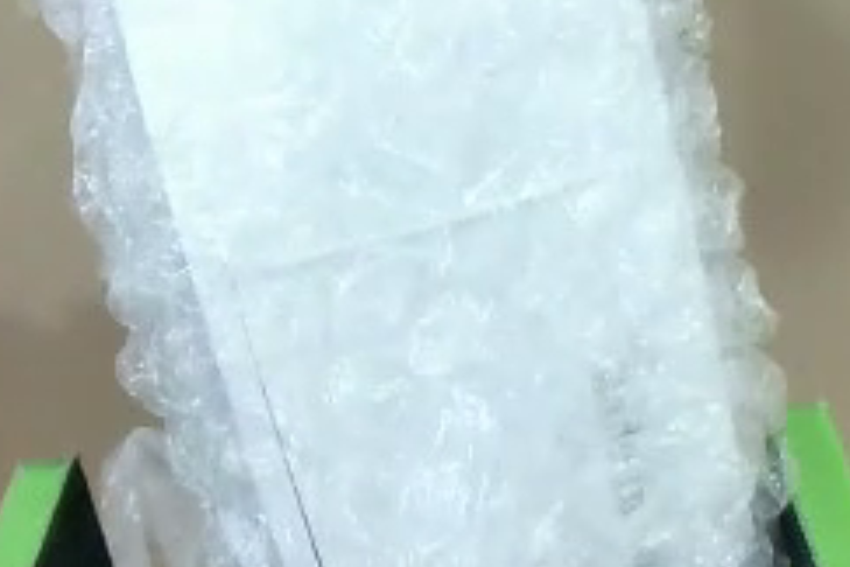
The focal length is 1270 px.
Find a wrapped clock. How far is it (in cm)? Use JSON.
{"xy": [397, 309], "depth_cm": 11.3}
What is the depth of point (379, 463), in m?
0.115
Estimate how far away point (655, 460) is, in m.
0.117
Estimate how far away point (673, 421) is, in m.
0.117
